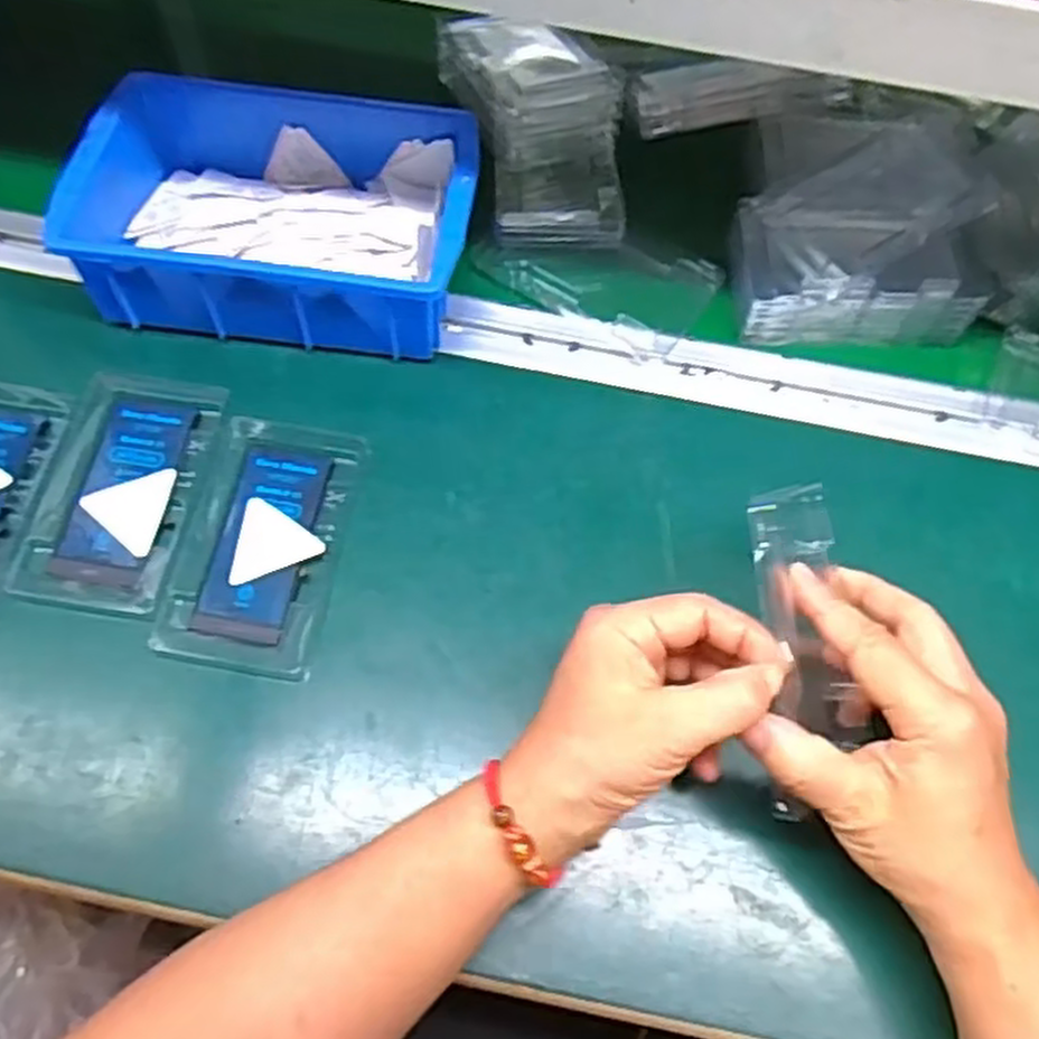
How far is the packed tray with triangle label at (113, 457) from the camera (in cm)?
45.1
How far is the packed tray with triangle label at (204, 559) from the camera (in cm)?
43.9
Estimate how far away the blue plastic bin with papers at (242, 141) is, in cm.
49.5
